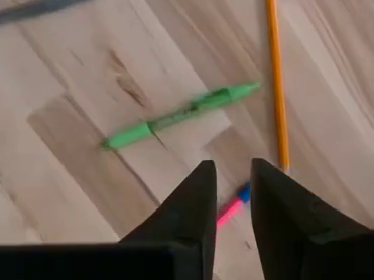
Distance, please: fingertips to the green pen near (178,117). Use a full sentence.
Measured from the fingertips, the green pen near (178,117) is 16.3 centimetres away.
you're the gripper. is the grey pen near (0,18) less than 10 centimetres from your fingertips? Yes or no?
No
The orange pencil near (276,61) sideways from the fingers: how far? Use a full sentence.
To be in line with the orange pencil near (276,61), the fingertips should slide 5.3 centimetres right.
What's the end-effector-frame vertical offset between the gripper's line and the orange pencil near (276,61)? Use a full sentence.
The up/down offset of the orange pencil near (276,61) from the tool axis, in the gripper's frame, is 0.3 centimetres up.
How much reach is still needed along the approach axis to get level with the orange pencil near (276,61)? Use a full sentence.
The axial distance from the jaws to the orange pencil near (276,61) is 17.7 centimetres.
